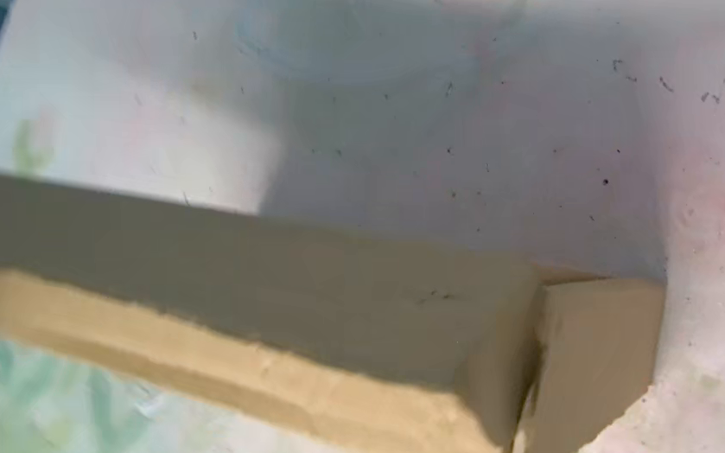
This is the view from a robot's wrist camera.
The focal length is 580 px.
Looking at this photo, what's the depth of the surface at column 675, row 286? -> It's 273 mm away.
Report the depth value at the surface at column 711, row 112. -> Looks like 265 mm.
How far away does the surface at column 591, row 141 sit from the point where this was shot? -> The camera is 306 mm from the surface at column 591, row 141.
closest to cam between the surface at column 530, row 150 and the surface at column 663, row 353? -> The surface at column 663, row 353 is nearer.
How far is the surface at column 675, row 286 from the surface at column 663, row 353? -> I'd say 32 mm.
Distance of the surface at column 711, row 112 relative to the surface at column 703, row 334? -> They're about 107 mm apart.
